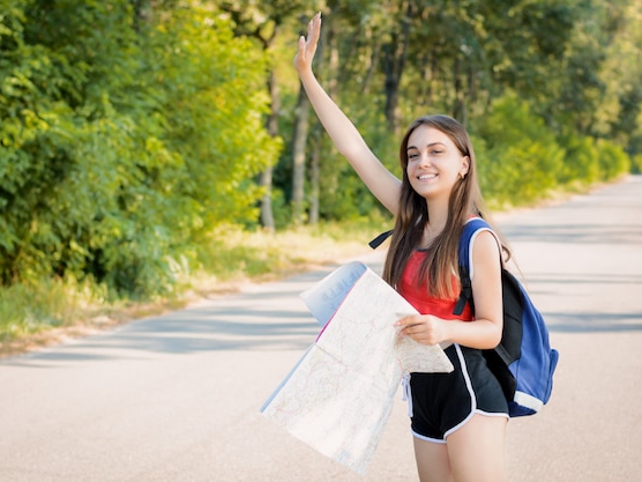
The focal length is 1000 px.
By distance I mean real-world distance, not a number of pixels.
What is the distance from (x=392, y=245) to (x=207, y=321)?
7703mm

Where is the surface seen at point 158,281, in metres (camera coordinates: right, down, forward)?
(-1.97, 0.49, 12.19)

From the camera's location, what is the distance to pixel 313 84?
12.1 ft

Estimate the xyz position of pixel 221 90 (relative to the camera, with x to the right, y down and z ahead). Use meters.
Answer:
(-1.47, -2.21, 14.74)

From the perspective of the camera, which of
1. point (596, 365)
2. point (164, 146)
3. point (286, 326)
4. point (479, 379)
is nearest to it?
point (479, 379)

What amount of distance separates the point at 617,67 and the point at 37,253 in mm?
54188

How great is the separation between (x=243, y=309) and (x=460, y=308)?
29.3 ft

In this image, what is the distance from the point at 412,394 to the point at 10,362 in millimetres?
6077

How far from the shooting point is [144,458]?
579 centimetres

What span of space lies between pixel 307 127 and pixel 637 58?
61360 millimetres

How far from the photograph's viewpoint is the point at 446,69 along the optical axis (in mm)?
43503

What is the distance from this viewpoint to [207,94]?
47.5 feet

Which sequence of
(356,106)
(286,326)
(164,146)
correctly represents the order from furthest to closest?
1. (356,106)
2. (164,146)
3. (286,326)

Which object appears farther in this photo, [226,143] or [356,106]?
[356,106]

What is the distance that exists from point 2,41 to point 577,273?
9488 millimetres

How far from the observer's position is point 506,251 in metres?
3.26

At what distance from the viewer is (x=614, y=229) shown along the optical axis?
26403 millimetres

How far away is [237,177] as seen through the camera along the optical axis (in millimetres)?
15369

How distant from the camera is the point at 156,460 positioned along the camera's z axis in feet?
18.8

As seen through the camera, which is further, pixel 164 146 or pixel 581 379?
pixel 164 146

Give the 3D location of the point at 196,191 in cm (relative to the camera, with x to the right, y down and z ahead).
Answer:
(-186, -74, 1500)

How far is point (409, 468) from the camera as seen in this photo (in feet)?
18.7

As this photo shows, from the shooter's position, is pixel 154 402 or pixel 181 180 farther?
pixel 181 180
